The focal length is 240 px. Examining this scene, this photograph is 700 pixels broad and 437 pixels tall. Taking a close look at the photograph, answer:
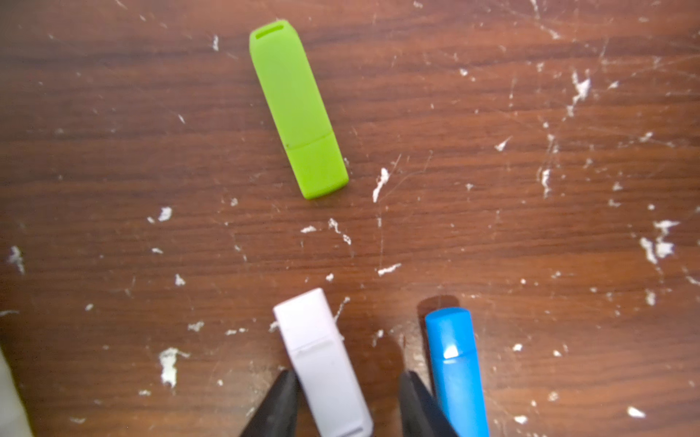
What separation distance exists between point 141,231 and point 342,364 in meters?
0.087

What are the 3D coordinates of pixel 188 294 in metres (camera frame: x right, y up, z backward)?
(-0.061, -0.022, -0.092)

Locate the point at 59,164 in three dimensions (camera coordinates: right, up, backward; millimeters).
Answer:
(-105, 23, -89)

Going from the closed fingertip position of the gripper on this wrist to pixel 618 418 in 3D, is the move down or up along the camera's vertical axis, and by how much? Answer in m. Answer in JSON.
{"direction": "down", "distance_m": 0.024}

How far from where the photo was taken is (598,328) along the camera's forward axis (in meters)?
0.102

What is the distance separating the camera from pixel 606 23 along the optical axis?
9.8cm

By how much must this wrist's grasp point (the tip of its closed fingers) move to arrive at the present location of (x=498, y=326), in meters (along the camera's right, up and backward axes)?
(0.060, 0.015, -0.004)

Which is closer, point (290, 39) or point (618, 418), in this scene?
point (290, 39)

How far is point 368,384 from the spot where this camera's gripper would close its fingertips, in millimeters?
9

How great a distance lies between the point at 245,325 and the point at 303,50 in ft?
0.312

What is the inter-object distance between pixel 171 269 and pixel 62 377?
54 mm

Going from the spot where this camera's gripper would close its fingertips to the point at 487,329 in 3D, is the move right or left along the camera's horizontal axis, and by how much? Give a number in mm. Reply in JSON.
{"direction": "right", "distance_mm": 55}

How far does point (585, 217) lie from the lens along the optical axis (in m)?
0.101

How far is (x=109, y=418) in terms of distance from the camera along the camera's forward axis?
9.2 centimetres

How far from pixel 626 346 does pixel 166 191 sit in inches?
7.68

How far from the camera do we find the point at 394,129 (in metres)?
0.095

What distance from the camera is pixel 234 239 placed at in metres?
0.093

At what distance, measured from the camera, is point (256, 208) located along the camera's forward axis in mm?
93

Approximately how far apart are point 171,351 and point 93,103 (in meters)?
0.089

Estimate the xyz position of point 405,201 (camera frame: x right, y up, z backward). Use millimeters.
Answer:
(22, 11, -96)

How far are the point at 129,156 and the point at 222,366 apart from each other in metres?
0.081

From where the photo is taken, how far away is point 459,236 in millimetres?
97

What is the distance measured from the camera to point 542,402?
10.1 centimetres
